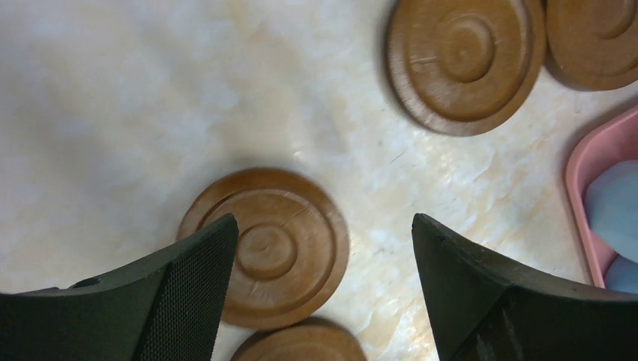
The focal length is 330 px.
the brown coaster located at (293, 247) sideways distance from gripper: 0.8 in left
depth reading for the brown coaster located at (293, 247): 8.4 in
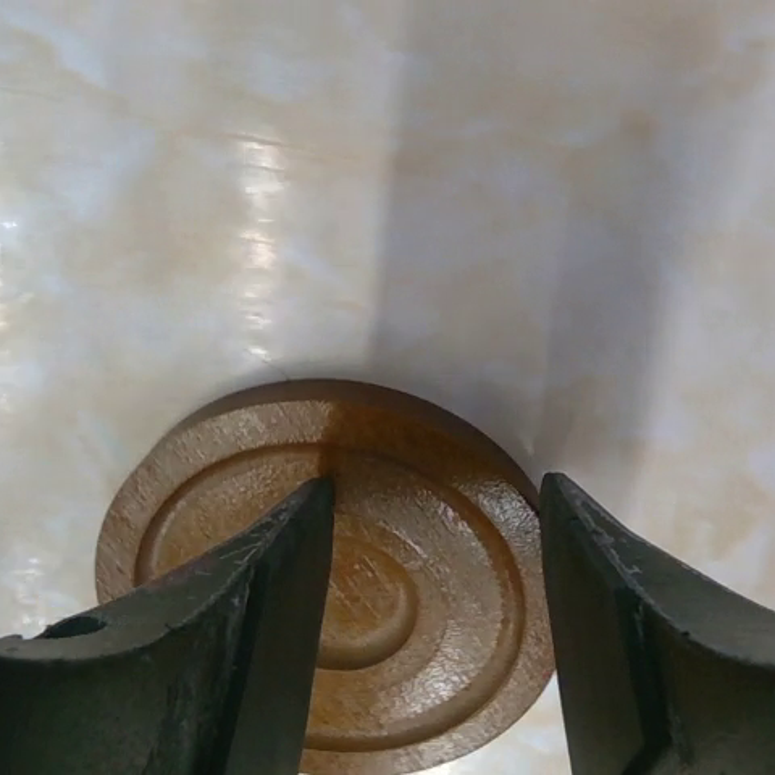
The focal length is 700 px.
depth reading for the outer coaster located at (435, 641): 6.5 in
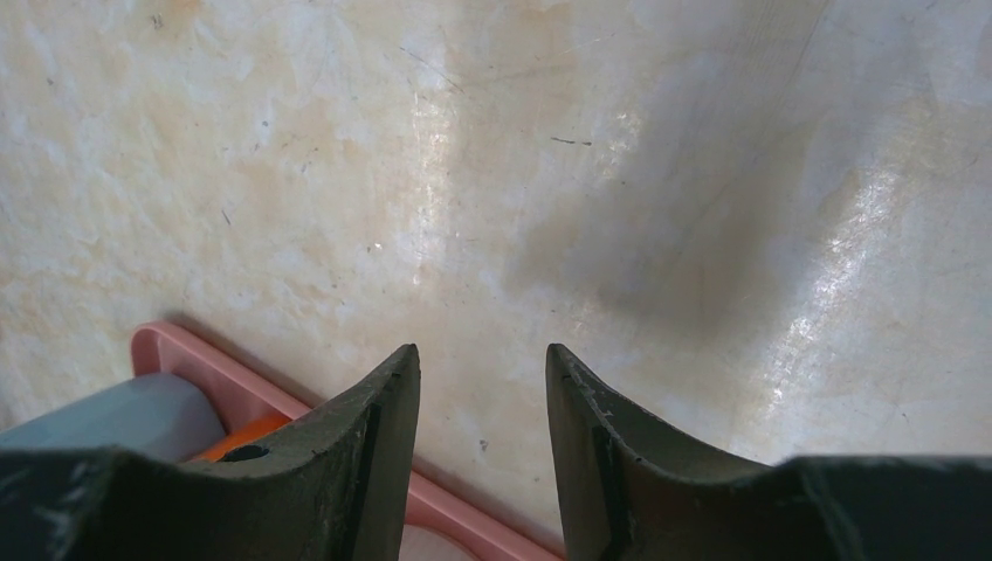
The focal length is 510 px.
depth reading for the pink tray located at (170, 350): 11.4 in
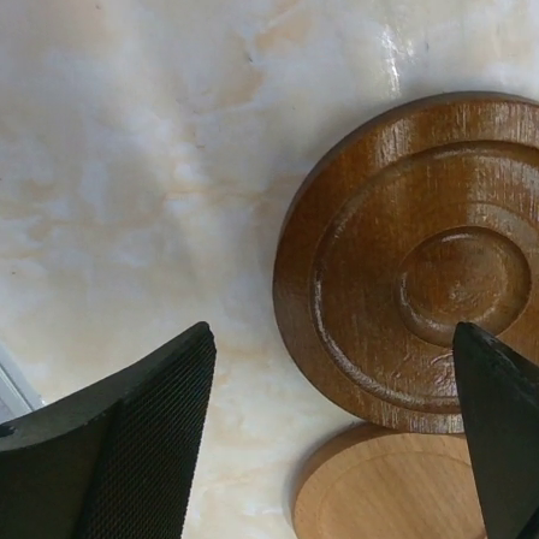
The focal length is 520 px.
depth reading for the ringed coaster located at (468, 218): 5.7 in
